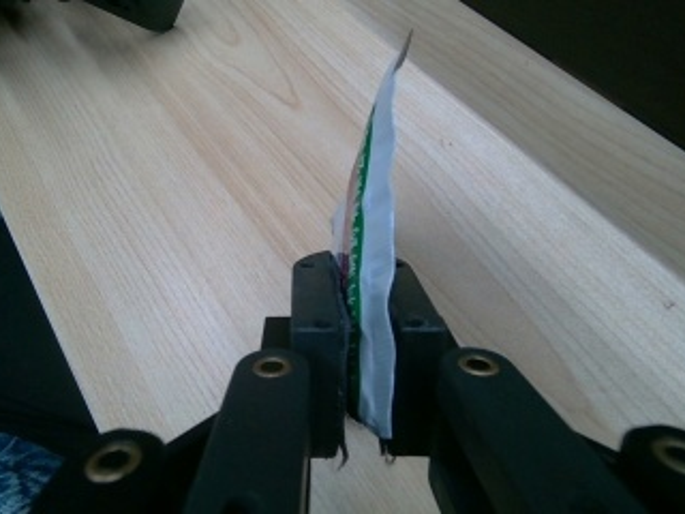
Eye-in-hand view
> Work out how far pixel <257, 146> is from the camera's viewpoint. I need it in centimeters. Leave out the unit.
17.9
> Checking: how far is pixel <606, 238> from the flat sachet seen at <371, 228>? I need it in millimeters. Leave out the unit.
95
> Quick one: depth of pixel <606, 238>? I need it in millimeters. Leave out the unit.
145
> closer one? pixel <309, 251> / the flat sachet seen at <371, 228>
flat sachet seen at <371, 228>
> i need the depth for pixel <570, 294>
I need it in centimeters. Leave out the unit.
14.1
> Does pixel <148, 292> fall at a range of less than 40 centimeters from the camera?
yes
